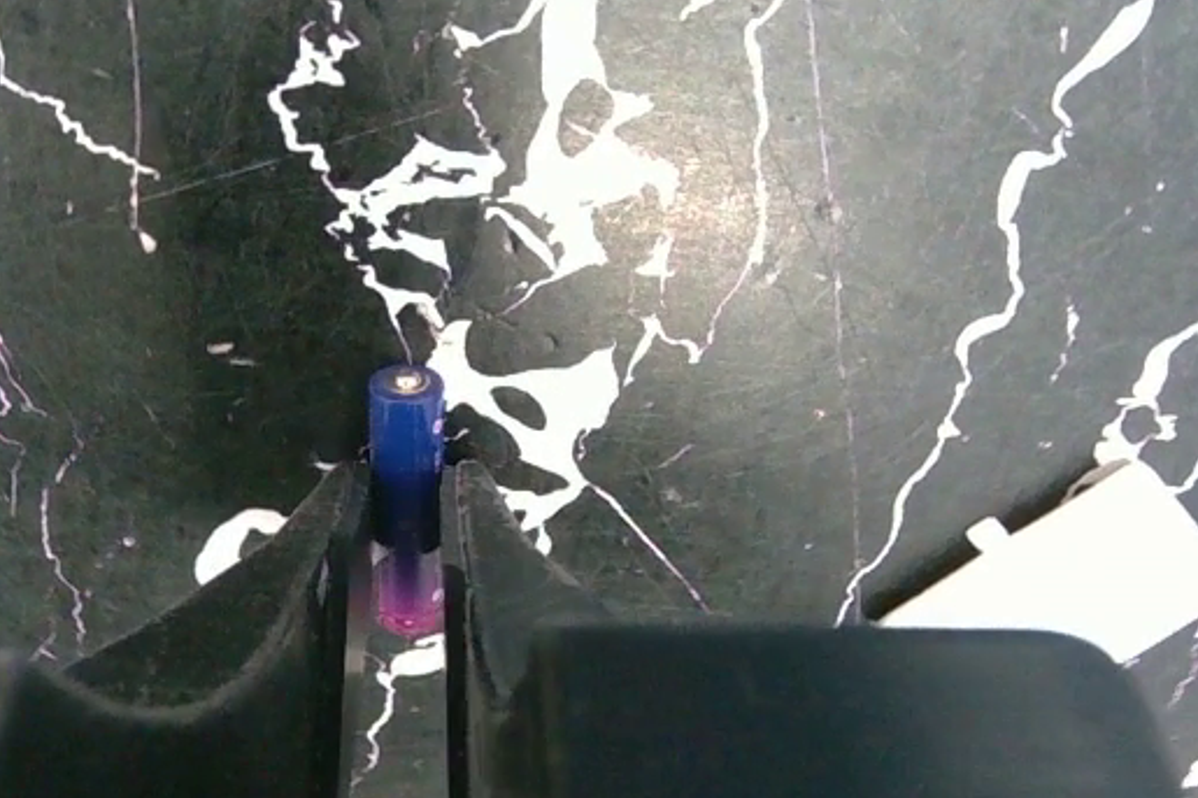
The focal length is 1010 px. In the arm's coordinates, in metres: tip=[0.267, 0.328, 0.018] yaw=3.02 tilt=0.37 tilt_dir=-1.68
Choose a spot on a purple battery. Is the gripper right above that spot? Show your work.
Purple battery: pixel (403, 438)
Spot straight below the gripper: (402, 474)
Error right in the image ≈ 0.001 m
Error up in the image ≈ 0.012 m
Image right, in the arm's axes = (cos(yaw), sin(yaw)) = (cos(3.02), sin(3.02)) = (-0.993, 0.121)
Image up, in the arm's axes = (-sin(yaw), cos(yaw)) = (-0.121, -0.993)
Move = error right · image right + error up · image up = 0.001 · (-0.993, 0.121) + 0.012 · (-0.121, -0.993) = (-0.002, -0.012) m
Target = tip + move = (0.267, 0.328) + (-0.002, -0.012) = (0.265, 0.316) m
Distance to move = √((-0.002)² + (-0.012)²) = 0.012 m
Lined up (within 0.02 m)? 0.012 < 0.02, so yes
